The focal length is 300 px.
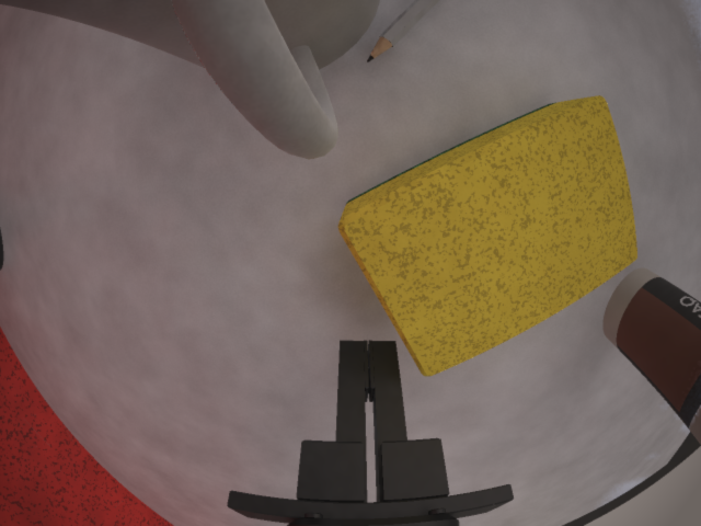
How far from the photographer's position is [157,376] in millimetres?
167

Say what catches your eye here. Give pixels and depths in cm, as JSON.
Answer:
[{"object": "sponge", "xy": [496, 231], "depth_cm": 8.6}]

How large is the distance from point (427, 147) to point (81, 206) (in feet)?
0.627

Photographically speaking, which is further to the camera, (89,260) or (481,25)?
(89,260)

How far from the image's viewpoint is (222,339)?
0.150m

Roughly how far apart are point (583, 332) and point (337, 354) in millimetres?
146

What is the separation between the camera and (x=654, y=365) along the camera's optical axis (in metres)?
0.089

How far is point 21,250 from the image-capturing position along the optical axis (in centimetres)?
14.1

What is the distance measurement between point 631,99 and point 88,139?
0.962 ft

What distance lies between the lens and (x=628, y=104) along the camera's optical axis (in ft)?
0.304

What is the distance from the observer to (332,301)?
0.138m

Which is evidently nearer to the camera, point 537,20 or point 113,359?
point 537,20

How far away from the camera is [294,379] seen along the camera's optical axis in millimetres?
157

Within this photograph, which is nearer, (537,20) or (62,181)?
(537,20)

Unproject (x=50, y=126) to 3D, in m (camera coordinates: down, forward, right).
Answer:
(-0.086, 0.108, -0.189)

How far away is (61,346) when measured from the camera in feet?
0.565

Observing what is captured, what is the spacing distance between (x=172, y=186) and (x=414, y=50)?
122 millimetres

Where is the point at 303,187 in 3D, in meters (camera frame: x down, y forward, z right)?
(-0.031, 0.120, -0.019)
